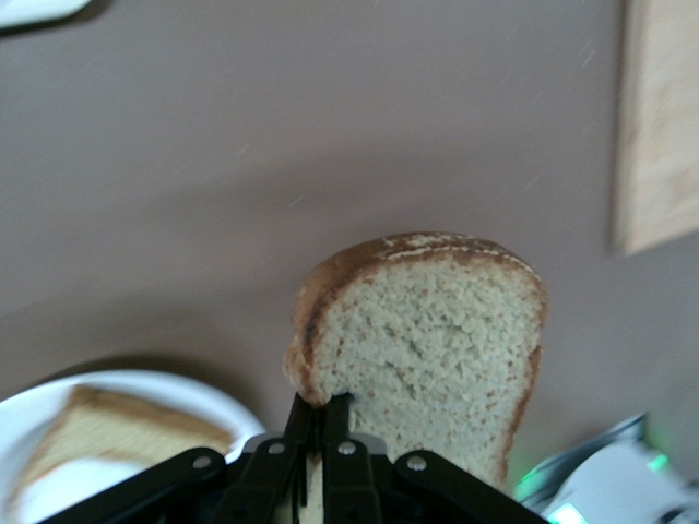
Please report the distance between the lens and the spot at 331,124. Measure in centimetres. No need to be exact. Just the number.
30

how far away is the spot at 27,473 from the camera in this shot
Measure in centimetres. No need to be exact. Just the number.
27

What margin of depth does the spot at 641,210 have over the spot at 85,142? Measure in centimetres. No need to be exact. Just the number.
15

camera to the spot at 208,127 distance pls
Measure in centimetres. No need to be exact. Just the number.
27

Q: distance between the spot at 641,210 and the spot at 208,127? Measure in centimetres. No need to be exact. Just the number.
39

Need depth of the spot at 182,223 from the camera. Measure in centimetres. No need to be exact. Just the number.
28

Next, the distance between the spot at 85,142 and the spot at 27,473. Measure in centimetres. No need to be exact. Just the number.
21

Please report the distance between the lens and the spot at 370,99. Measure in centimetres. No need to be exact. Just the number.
30

